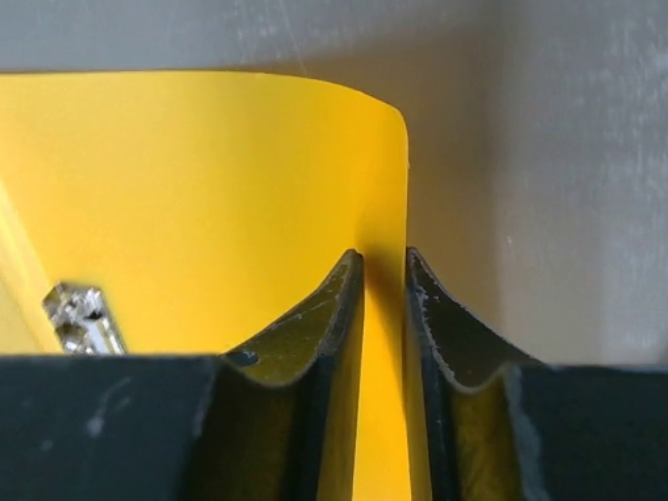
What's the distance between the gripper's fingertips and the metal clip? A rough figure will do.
around 19 cm

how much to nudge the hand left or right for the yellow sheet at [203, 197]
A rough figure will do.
left by 7 cm

